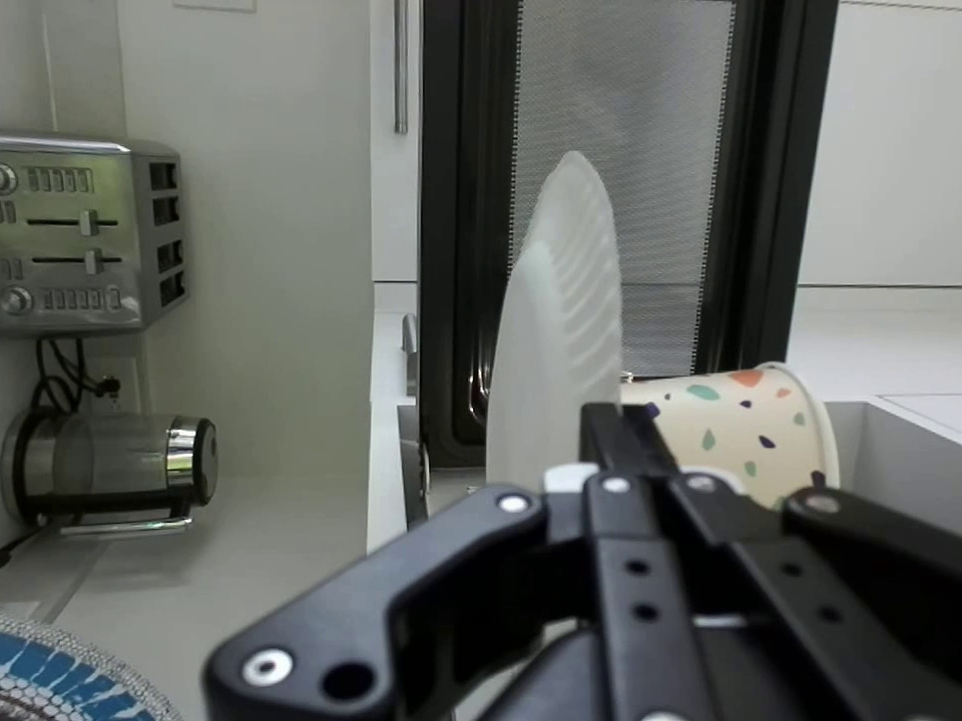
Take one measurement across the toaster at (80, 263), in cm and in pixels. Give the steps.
True size: about 24.3 cm
Endpoints: (73, 135), (85, 333)
Apparent size = sqrt((85 - 73)^2 + (333 - 135)^2) = 198 px
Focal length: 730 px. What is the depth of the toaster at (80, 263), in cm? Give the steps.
Distance from the camera = focal length * true size / apparent size = 730 * 24.3 / 198 = 89.6 cm
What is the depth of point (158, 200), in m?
1.008
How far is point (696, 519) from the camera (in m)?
0.116
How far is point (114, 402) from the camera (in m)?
1.229
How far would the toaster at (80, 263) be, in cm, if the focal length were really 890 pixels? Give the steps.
Distance from the camera = focal length * true size / apparent size = 890 * 24.3 / 198 = 109.2 cm
